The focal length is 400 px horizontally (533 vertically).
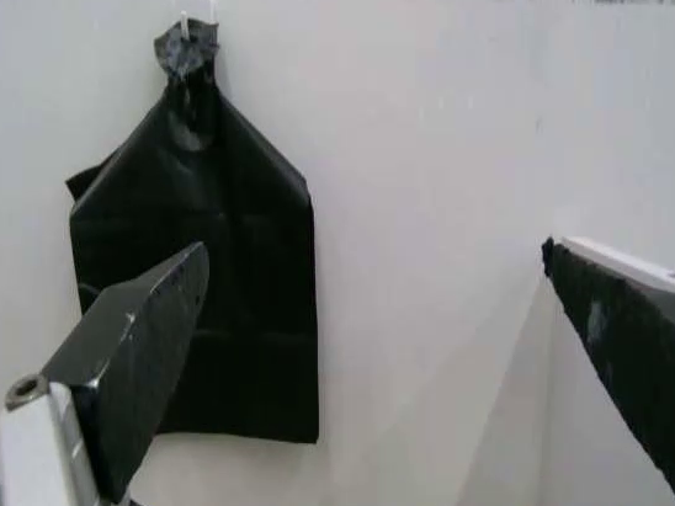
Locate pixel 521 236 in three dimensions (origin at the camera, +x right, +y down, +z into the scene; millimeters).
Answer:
(256, -17, 555)

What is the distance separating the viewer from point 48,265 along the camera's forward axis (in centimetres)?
52.9

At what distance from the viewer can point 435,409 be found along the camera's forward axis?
58.9cm

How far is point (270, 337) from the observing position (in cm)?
51.7

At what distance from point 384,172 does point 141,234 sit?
0.317 m

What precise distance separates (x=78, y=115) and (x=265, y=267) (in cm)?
28.3

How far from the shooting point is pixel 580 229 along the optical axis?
55.8 cm

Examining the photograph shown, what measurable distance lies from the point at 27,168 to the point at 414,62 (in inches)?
20.21

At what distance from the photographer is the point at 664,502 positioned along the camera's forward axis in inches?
15.24

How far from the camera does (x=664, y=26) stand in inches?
20.53

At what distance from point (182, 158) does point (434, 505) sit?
1.721 ft

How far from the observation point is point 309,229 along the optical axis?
49.0 cm

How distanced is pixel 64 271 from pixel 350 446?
0.440m

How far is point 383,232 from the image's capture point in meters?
0.544

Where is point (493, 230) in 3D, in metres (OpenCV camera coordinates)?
(0.215, -0.023, 0.552)

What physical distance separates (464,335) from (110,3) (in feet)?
1.873

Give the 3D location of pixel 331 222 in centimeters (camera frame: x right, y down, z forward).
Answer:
(-0.8, -3.1, 53.8)

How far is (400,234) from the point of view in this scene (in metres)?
0.546
